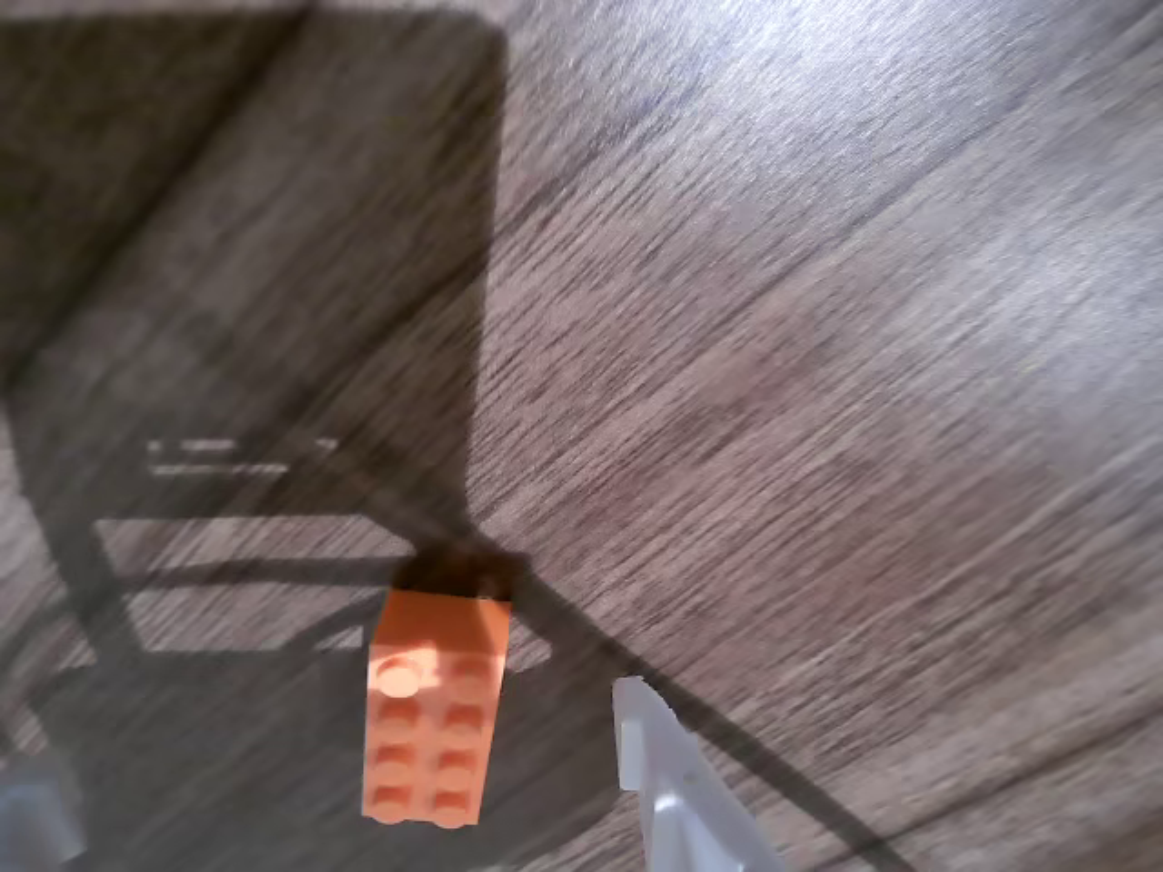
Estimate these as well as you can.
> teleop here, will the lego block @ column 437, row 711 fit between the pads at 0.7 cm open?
No
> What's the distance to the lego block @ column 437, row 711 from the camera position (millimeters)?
87 mm
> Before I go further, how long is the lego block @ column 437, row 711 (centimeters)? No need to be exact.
4 cm
